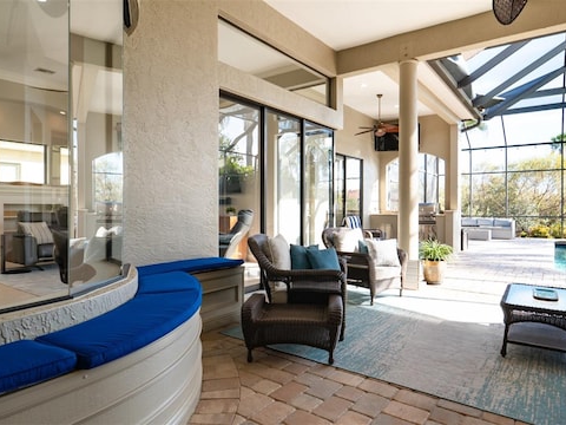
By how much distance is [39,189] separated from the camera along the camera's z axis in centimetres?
285

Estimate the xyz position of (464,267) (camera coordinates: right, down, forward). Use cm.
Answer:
(360, 109, 699)

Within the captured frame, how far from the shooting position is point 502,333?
10.8 feet

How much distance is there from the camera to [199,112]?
4.04 meters

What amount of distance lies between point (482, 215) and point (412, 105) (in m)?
10.4

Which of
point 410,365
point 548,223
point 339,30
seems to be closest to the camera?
point 410,365

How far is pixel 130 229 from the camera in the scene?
11.4ft

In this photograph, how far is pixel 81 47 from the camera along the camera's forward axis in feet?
9.28

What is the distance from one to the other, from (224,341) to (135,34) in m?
2.89

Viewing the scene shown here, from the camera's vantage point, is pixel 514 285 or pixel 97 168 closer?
pixel 97 168

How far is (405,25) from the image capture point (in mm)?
5254

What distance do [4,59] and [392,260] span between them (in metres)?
4.54

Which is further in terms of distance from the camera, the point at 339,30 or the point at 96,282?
the point at 339,30

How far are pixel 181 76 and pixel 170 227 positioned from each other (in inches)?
60.6

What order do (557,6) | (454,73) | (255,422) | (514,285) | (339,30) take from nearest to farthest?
(255,422) → (514,285) → (557,6) → (339,30) → (454,73)

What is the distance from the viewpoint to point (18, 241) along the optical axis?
106 inches

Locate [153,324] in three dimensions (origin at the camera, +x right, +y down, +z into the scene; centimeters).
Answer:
(-61, 53, 180)

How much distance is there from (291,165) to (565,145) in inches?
441

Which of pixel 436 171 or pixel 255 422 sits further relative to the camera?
pixel 436 171

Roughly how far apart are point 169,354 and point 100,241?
127 cm

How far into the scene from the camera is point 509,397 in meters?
2.18

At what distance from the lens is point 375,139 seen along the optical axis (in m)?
11.5

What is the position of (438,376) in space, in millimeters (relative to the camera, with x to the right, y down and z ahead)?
(1096, 1152, 2498)
